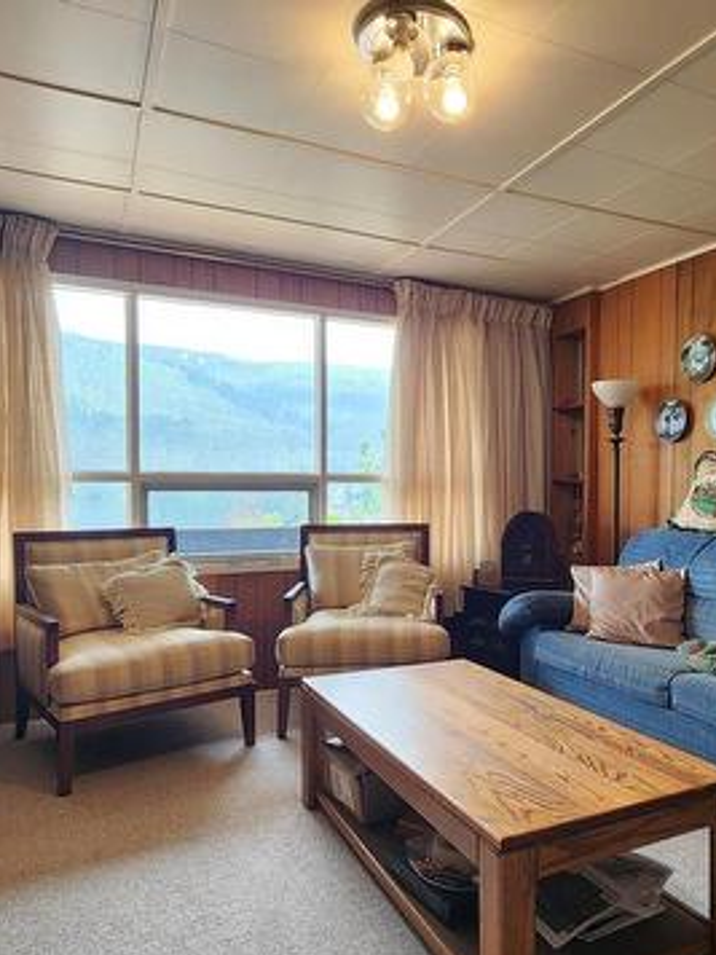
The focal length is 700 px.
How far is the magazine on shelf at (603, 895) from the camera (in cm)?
162.0
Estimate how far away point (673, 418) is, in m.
3.660
